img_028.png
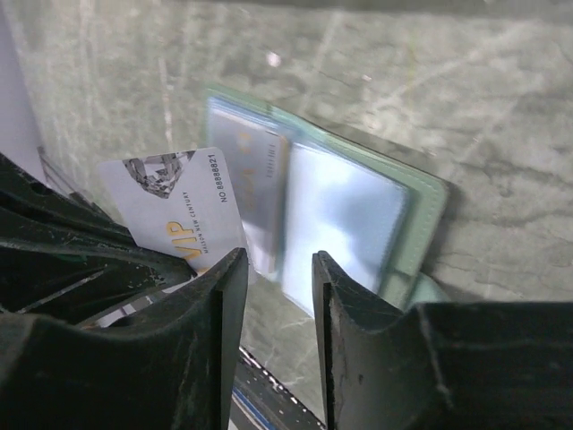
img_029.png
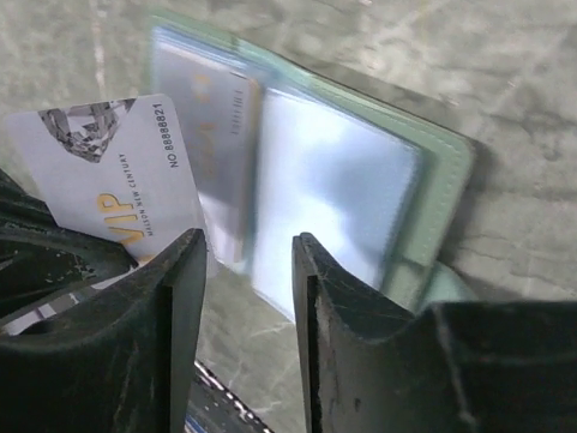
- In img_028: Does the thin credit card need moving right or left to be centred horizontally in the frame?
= right
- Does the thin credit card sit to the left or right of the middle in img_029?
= left
